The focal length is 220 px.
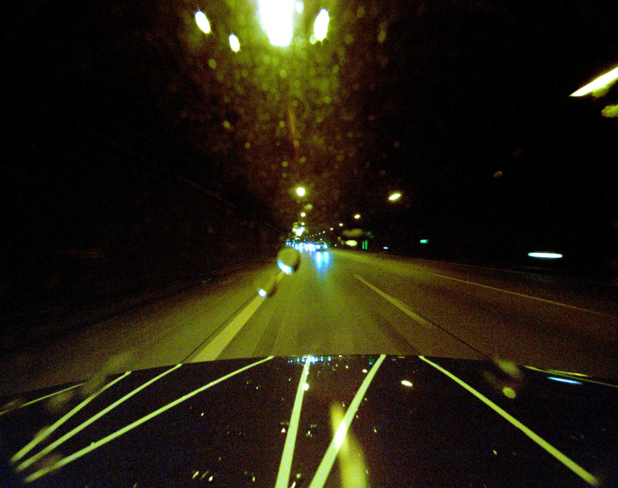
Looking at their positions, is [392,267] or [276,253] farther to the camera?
[276,253]

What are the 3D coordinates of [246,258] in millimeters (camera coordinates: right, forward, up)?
(-5337, 18267, -1025)

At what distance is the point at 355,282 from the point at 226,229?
891 cm

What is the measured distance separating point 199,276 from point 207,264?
92cm

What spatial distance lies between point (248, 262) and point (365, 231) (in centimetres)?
2654

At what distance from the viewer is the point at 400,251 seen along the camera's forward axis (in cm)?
2556

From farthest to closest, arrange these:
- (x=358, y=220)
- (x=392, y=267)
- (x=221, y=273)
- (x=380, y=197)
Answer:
1. (x=358, y=220)
2. (x=380, y=197)
3. (x=392, y=267)
4. (x=221, y=273)

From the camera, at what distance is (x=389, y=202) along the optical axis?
17530 millimetres

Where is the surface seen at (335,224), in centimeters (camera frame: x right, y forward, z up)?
(463, 3929, 391)

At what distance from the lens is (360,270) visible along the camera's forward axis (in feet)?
42.5

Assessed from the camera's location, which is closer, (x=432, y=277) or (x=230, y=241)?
(x=432, y=277)

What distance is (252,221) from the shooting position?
20126mm

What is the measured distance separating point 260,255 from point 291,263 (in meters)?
6.19

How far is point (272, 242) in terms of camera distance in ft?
106

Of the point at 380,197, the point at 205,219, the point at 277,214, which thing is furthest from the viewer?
the point at 277,214

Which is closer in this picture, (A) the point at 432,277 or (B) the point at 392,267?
(A) the point at 432,277

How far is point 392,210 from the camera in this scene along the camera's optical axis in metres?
22.0

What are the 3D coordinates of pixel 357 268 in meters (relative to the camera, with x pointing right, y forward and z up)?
(3.03, 13.89, -1.42)

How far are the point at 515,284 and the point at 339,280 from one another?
641 cm

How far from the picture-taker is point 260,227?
2363 cm

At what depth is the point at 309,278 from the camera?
10372mm

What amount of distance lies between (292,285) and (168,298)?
13.8ft

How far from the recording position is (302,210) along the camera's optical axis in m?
22.5
